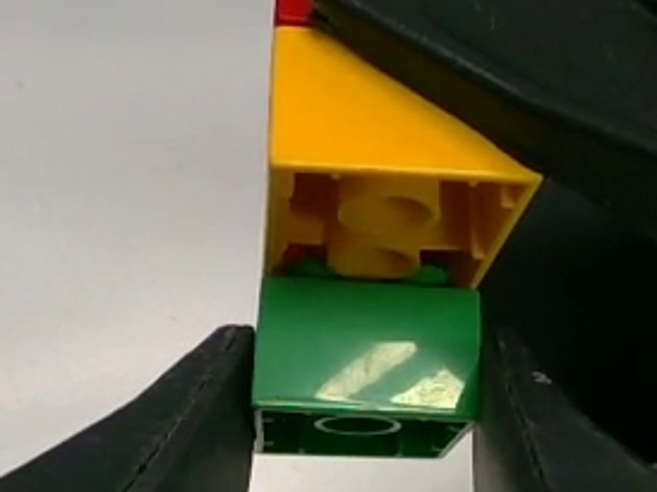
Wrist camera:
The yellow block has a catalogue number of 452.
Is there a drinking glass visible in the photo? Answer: No, there is no drinking glass visible in the photo.
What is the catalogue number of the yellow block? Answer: Number 452
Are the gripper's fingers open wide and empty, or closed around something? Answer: Closed around something
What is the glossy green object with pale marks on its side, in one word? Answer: Brick
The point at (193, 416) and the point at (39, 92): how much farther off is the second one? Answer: 33.6 cm
